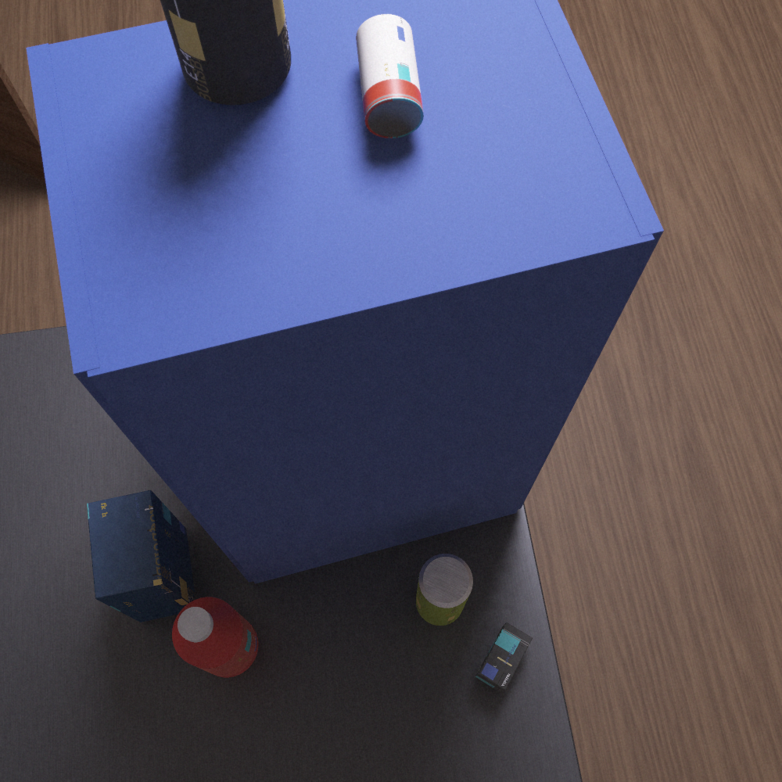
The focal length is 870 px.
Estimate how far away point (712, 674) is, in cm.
152.4
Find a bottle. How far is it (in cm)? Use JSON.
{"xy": [214, 637], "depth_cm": 81.3}
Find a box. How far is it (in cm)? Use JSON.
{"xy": [140, 557], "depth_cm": 83.4}
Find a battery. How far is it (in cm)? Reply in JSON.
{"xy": [389, 77], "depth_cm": 47.8}
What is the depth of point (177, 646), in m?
0.83
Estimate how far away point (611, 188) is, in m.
0.49
